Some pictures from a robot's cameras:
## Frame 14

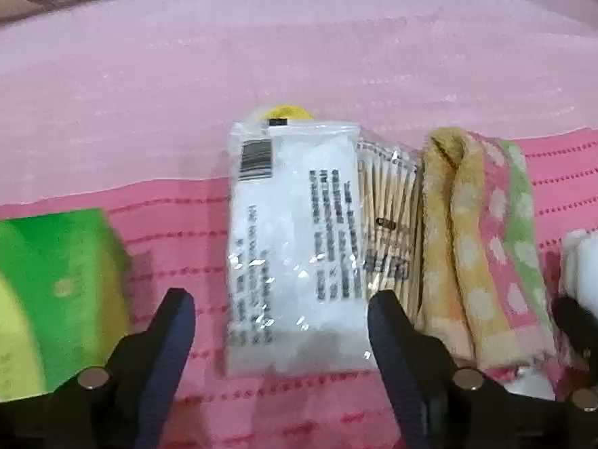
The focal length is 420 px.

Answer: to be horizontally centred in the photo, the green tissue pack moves right.
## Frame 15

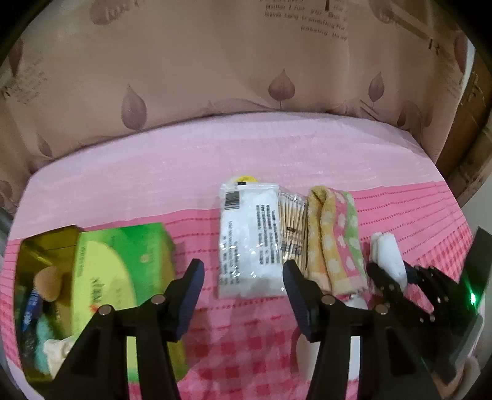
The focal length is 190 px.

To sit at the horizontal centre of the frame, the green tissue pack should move right.
